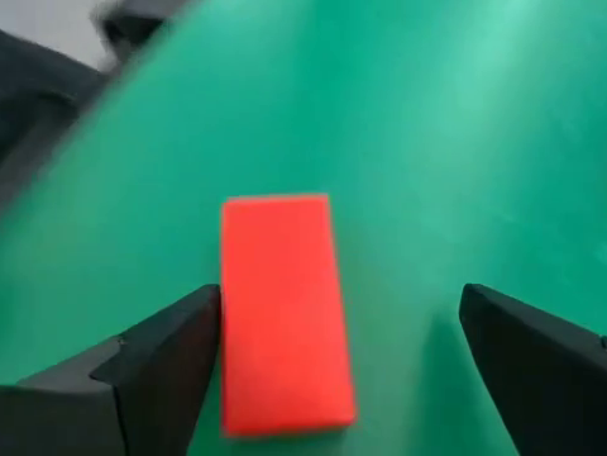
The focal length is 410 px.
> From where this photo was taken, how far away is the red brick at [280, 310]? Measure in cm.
9.6
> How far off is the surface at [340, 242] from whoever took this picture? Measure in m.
0.128
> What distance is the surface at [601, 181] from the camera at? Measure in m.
0.143
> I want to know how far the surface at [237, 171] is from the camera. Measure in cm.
14.1
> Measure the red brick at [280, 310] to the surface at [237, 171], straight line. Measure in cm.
6.2
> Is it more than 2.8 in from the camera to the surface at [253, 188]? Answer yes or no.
yes
